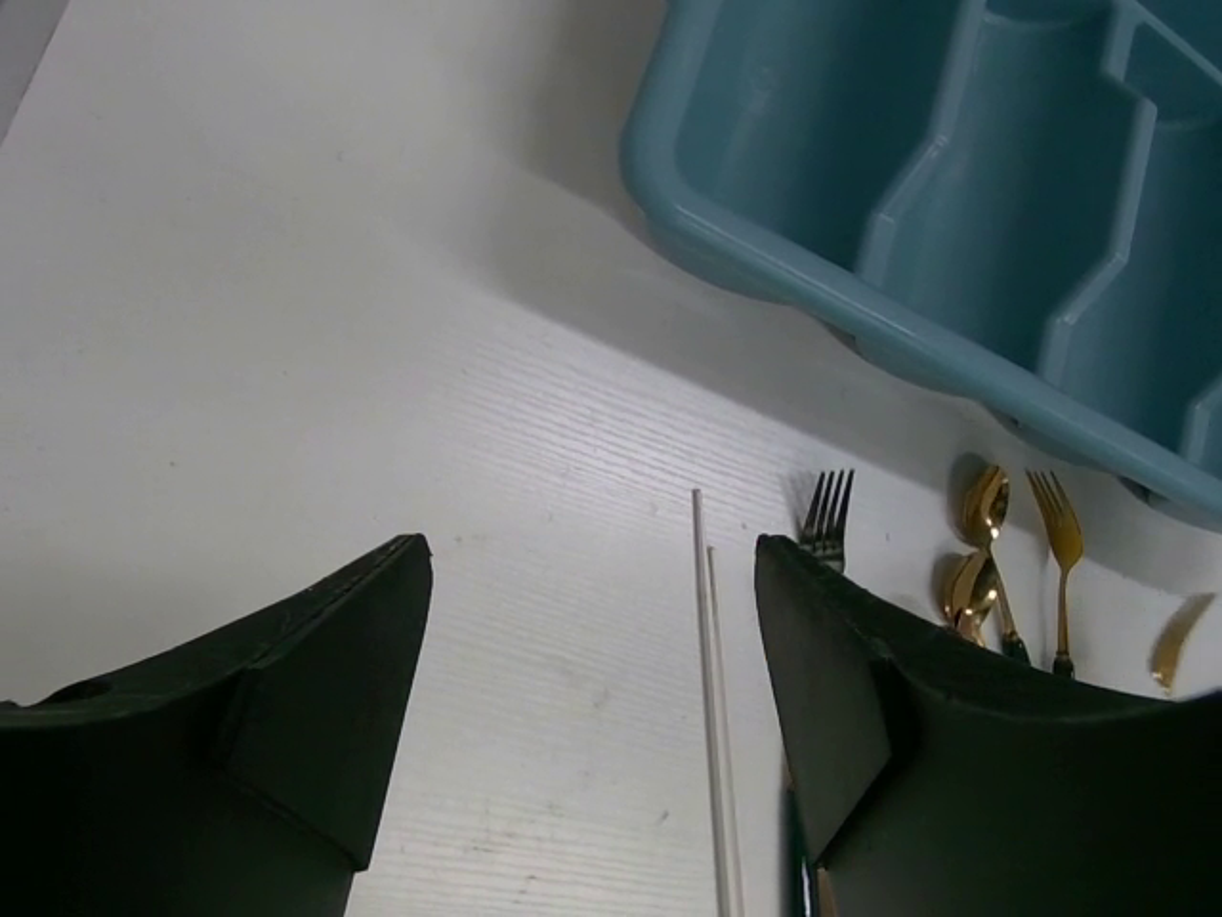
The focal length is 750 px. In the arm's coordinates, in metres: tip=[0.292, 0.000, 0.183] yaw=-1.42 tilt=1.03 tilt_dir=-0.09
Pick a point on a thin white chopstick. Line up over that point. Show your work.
Thin white chopstick: at (728, 864)
Going straight down, the gripper lands at: (444, 546)
Offset right in the picture ≈ 0.138 m
Offset up in the picture ≈ -0.152 m
Picture right, in the arm's axes = (cos(yaw), sin(yaw)) = (cos(-1.42), sin(-1.42)) = (0.150, -0.989)
Picture up, in the arm's axes = (-sin(yaw), cos(yaw)) = (0.989, 0.150)
Move = offset right × picture right + offset up × picture up = 0.138 × (0.150, -0.989) + (-0.152) × (0.989, 0.150) = (-0.130, -0.159) m
Goal = tip + move = (0.292, 0.000) + (-0.130, -0.159) = (0.162, -0.159) m
Distance to move = √((-0.130)² + (-0.159)²) = 0.205 m
Lined up before moving (within 0.02 m)? 0.205 ≥ 0.02, so no
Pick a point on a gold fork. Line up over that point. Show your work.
Gold fork: at (1062, 526)
Going straight down, the gripper lands at: (444, 546)
Offset right in the picture ≈ 0.365 m
Offset up in the picture ≈ 0.009 m
Picture right, in the arm's axes = (cos(yaw), sin(yaw)) = (cos(-1.42), sin(-1.42)) = (0.150, -0.989)
Picture up, in the arm's axes = (-sin(yaw), cos(yaw)) = (0.989, 0.150)
Move = offset right × picture right + offset up × picture up = 0.365 × (0.150, -0.989) + 0.009 × (0.989, 0.150) = (0.064, -0.360) m
Goal = tip + move = (0.292, 0.000) + (0.064, -0.360) = (0.356, -0.360) m
Distance to move = √(0.064² + (-0.360)²) = 0.366 m
Lined up before moving (within 0.02 m)? 0.366 ≥ 0.02, so no
